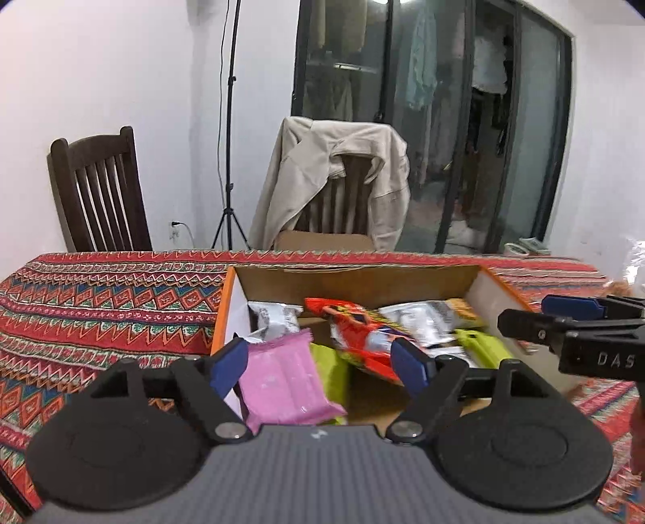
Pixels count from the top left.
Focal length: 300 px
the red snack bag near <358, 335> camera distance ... 0.26 m.
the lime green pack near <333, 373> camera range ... 0.24 m.
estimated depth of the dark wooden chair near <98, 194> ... 0.62 m.
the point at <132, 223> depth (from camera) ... 0.83 m.
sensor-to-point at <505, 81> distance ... 2.04 m.
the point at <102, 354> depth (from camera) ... 0.25 m.
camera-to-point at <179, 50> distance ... 1.06 m.
